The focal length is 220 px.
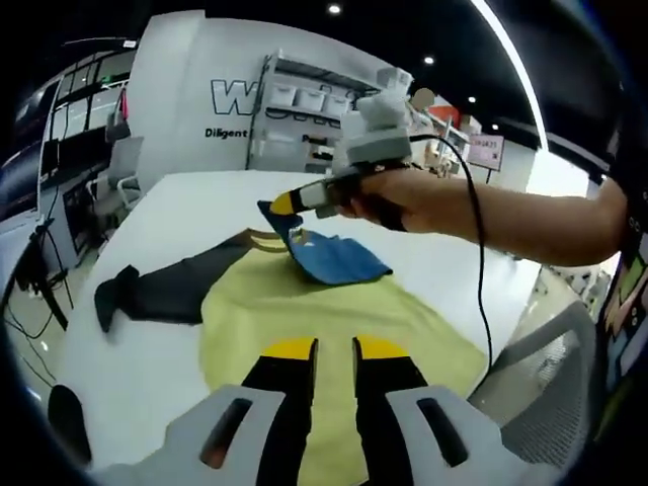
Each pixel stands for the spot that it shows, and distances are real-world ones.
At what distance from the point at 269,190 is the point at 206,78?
227.5 centimetres

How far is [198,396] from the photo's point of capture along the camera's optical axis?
0.139m

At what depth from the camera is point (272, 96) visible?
5.762ft

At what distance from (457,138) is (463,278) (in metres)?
4.556

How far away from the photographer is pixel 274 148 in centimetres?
191.7

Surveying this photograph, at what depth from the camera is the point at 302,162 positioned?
201.3 centimetres

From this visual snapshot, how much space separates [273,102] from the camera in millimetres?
1793

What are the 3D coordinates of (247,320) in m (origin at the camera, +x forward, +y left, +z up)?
(0.241, 0.101, -0.097)

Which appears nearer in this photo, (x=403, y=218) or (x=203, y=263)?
(x=403, y=218)

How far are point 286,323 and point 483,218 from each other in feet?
0.805

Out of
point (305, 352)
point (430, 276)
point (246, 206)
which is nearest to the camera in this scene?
point (305, 352)

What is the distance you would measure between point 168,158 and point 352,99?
2.663 metres

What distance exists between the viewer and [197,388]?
14.7cm

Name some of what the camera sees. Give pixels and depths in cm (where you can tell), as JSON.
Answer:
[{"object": "white table", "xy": [192, 213], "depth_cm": 48.2}, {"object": "yellow shirt", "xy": [335, 314], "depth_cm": 28.5}, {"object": "grey mesh chair", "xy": [552, 405]}, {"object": "brown collar", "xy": [266, 239], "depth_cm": 42.3}]

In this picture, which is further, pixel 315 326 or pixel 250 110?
pixel 250 110

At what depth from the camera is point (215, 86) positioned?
1.761 meters

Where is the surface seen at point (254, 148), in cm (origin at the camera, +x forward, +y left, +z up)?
(198.1, 77.1, 97.3)

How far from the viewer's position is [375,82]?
2648 mm
